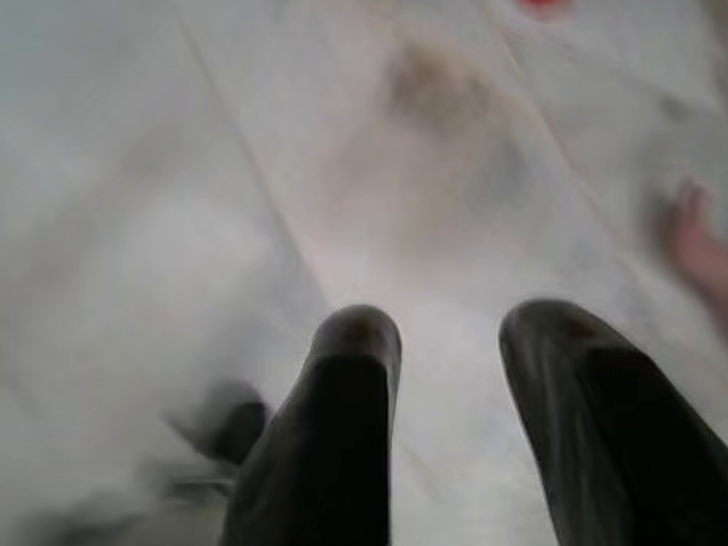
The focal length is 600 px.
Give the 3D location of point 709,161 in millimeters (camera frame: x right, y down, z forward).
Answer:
(449, -145, 776)

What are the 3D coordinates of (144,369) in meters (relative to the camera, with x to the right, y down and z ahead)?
(-0.225, 0.100, 0.616)

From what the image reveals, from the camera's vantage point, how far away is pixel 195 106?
0.646m

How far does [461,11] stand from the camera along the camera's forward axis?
69.1 centimetres

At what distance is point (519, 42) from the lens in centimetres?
69.7

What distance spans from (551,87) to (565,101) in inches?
0.93

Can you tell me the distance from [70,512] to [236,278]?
283 millimetres

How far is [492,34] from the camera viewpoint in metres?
0.693

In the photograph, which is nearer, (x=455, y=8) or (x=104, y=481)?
(x=104, y=481)

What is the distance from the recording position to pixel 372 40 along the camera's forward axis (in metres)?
0.676

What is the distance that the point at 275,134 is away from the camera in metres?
0.654

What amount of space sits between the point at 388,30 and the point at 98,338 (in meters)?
0.458

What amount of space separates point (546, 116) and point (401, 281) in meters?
0.258

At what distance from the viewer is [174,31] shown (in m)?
0.651

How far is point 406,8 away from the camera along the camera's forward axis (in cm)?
68.4

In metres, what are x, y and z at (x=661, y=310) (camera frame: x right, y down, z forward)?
(0.359, 0.045, 0.719)

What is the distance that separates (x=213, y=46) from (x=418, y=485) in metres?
0.523

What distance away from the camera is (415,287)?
66.1 cm

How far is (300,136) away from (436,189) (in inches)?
6.31
